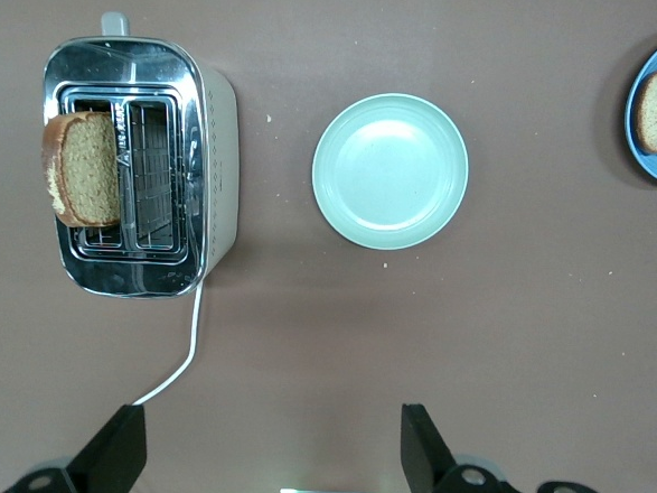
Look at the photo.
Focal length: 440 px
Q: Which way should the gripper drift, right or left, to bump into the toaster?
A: left
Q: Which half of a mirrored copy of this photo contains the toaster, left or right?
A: right
